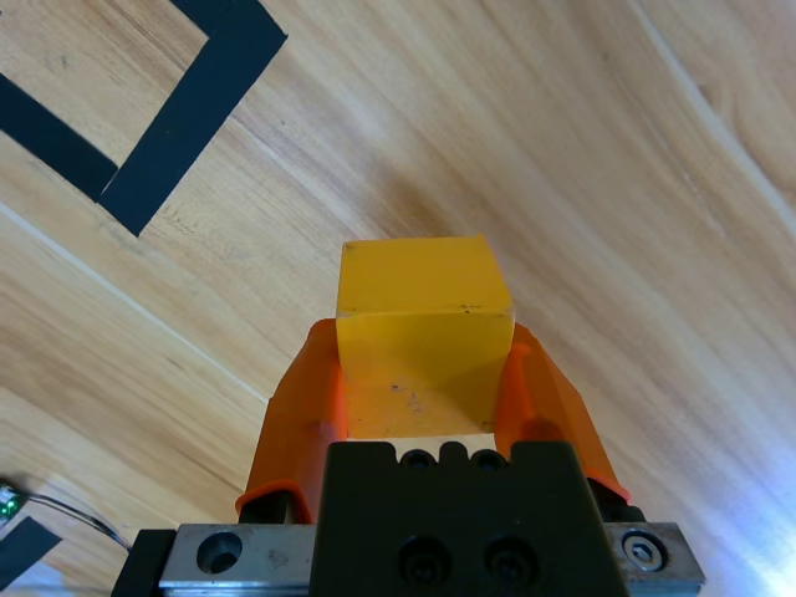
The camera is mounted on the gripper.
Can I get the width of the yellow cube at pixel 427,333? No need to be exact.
~4 centimeters
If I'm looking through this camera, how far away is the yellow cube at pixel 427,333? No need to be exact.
~12 centimeters
